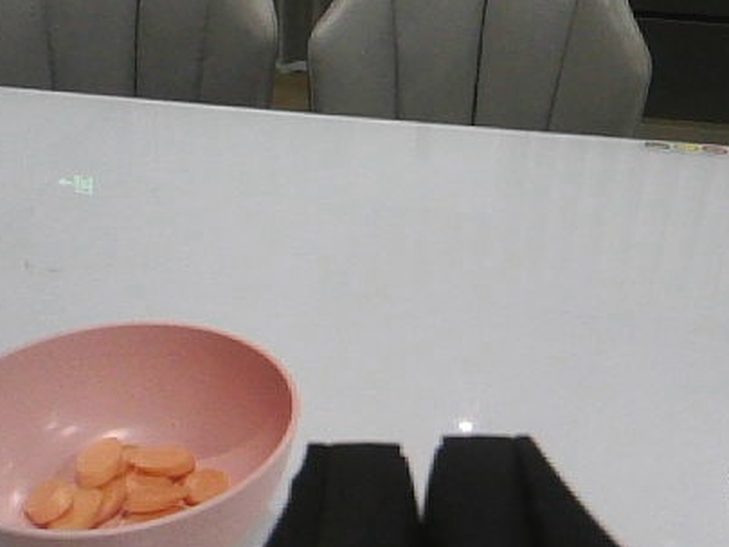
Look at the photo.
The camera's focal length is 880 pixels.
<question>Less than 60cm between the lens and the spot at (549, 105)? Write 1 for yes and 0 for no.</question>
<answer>0</answer>
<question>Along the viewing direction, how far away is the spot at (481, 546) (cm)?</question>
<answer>About 10cm.</answer>
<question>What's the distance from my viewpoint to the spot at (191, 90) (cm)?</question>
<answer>About 139cm.</answer>
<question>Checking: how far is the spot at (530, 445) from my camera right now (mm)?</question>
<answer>About 119mm.</answer>
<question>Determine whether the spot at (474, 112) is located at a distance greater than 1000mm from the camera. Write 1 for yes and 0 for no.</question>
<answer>1</answer>
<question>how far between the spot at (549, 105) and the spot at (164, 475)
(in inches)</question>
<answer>About 41in.</answer>
